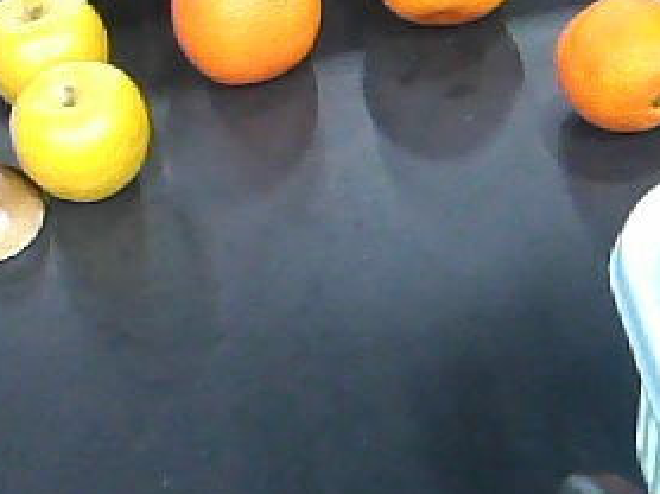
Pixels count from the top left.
Tell me how far into the scene the spot at (165, 366) sits, measured from the camera. No need to be exact. Answer in a sentence.
It's 606 mm away.
How far does the spot at (371, 117) lie from the point of view of this shot? No need to be exact. Answer in a sentence.
It's about 717 mm away.
Give me the depth of the spot at (48, 184). No need to be exact. Answer in a sentence.
The camera is 659 mm from the spot at (48, 184).
what depth is the spot at (366, 224) at
No need to be exact. Tell me briefly.
Somewhere near 662 mm.
Estimate the real-world distance between the spot at (468, 248) and the spot at (309, 402). No need to be exact. Tell me briefly.
Estimated: 128 mm.
